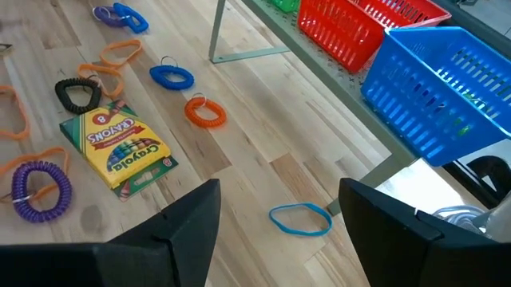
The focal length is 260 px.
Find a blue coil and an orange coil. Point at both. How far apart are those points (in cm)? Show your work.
Blue coil: pixel (172, 77), depth ≈ 38.3 cm
Orange coil: pixel (206, 112), depth ≈ 36.2 cm
Offset in the image plane ≈ 7.7 cm
Depth offset = 38.3 − 36.2 = 2.1 cm
Straight-line distance = √(offset in the image plane² + depth offset²) = √(7.7² + 2.1²) = 8.0 cm
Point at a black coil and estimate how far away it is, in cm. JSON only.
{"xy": [76, 94], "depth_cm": 31.8}
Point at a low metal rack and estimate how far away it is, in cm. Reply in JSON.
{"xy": [335, 80], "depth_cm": 25.1}
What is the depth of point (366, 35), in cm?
23.0
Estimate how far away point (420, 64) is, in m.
0.183
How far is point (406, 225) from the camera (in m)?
0.065
